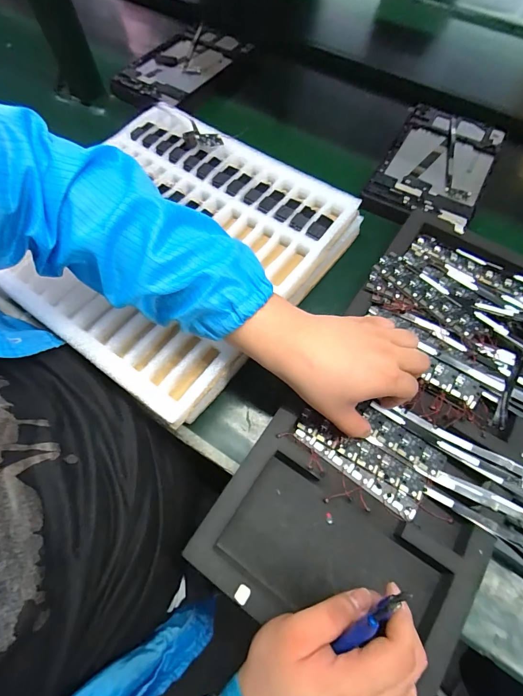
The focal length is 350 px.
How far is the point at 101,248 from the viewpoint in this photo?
0.843 feet

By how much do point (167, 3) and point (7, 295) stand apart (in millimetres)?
862

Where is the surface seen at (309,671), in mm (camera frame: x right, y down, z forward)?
(32, 214, 228)

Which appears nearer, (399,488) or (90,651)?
(90,651)

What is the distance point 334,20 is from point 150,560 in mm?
1283

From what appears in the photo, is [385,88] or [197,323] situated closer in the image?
[197,323]

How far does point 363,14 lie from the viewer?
92.7cm

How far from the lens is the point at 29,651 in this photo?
197 millimetres

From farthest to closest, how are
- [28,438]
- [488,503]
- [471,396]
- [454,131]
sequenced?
1. [454,131]
2. [471,396]
3. [488,503]
4. [28,438]

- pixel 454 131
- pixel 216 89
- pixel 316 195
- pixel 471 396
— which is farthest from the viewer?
pixel 216 89

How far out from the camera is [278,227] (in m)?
0.411

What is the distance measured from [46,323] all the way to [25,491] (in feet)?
0.610

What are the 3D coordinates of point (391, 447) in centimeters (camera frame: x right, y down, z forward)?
(13.0, 10.0, 34.6)

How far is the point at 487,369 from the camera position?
36.4 cm

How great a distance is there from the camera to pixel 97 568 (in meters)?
0.268

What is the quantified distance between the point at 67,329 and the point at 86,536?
19.8cm

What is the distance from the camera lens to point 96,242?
0.255 m

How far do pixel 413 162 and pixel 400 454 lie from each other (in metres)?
0.445

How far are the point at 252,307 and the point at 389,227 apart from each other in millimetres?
307

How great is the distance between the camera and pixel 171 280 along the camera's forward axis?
0.880 ft

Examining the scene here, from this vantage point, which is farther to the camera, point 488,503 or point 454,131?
point 454,131

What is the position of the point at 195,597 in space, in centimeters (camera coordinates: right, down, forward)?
(-12.4, 47.1, 65.5)

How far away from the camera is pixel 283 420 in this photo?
0.341m
